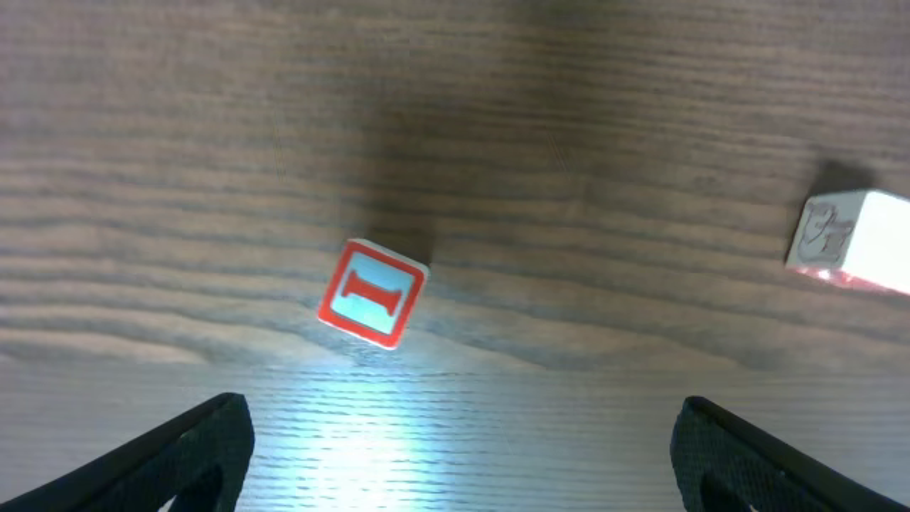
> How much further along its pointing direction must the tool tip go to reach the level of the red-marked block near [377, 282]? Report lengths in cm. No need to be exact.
Roughly 6 cm ahead of the tips.
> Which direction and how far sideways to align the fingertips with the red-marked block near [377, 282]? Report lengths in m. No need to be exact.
Probably 0.03 m to the left.
